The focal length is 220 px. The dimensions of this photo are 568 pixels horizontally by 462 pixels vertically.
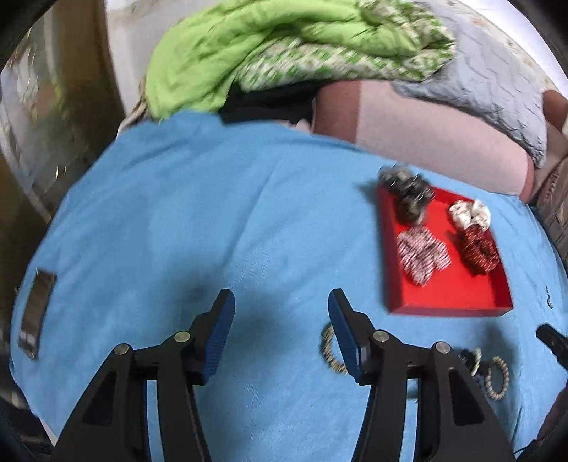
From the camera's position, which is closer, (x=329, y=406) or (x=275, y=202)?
(x=329, y=406)

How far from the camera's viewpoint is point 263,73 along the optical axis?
1.321 feet

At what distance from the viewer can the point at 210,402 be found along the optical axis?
155mm

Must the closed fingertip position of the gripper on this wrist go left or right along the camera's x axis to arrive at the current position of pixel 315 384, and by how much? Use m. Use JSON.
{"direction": "right", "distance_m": 0.032}

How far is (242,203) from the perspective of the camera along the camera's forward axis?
0.31 m

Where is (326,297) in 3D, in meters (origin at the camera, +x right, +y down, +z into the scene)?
(0.049, 0.068, 0.233)

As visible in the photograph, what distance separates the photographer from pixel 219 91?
453mm

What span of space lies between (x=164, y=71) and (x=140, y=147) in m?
0.24

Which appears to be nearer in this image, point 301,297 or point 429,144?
point 301,297

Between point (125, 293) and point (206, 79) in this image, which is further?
point (206, 79)

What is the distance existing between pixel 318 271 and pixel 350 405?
6.23 inches

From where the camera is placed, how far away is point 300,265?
10.14 inches

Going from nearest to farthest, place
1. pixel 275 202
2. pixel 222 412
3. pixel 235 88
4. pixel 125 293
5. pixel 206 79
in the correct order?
pixel 222 412, pixel 125 293, pixel 275 202, pixel 206 79, pixel 235 88

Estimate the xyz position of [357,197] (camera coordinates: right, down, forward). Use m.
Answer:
(0.124, -0.065, 0.342)

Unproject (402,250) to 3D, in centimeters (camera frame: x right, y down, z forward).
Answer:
(15.6, 1.7, 25.2)

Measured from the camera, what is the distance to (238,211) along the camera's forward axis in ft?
1.00

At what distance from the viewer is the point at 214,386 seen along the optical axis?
6.56 inches

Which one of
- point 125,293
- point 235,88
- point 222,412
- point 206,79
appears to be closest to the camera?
point 222,412

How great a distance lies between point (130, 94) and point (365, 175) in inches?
40.69

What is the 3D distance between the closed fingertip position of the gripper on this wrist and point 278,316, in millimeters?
100

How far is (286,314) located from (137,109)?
69.2 cm

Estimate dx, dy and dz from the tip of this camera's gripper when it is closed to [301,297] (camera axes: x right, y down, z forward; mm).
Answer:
(21, 31, 102)

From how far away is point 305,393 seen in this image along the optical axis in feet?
0.55

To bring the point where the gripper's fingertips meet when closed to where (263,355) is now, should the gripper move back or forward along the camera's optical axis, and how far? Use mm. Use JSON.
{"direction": "forward", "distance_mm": 61}

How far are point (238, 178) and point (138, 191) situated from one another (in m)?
0.18

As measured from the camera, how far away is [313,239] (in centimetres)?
28.3

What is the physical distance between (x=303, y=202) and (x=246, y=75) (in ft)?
1.22
